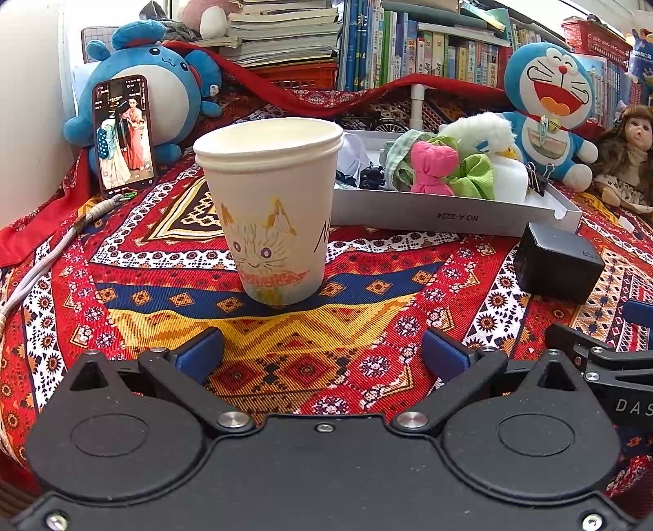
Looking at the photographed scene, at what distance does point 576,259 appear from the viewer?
0.517 feet

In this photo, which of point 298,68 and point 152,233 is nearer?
point 152,233

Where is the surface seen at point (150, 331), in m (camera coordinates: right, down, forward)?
(-0.101, 0.043, 0.153)

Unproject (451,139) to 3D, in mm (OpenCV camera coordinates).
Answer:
(116, -108, 247)

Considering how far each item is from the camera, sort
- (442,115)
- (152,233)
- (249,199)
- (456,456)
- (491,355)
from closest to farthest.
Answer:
(456,456)
(491,355)
(249,199)
(152,233)
(442,115)

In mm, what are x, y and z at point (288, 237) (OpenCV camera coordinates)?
(-18, -10, 150)

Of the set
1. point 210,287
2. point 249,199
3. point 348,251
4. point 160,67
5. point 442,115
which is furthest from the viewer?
point 442,115

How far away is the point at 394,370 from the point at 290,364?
0.05 meters

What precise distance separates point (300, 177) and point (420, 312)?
10.2 cm

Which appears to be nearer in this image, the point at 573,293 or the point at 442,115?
the point at 573,293

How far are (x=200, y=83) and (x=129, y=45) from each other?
0.480 ft

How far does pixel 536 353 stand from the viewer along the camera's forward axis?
5.53 inches

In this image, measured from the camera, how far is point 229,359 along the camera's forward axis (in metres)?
0.14

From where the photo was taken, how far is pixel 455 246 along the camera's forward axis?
0.23 m

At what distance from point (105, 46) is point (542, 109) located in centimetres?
66.6

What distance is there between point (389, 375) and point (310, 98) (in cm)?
46.7

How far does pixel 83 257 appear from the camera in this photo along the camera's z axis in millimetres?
210

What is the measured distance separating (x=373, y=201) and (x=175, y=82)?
35.9 cm

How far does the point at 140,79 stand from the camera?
30.1cm

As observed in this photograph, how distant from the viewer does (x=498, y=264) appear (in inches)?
8.23

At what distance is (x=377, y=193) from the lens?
224mm

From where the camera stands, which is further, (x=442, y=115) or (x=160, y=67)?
(x=442, y=115)

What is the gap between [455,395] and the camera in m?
0.07
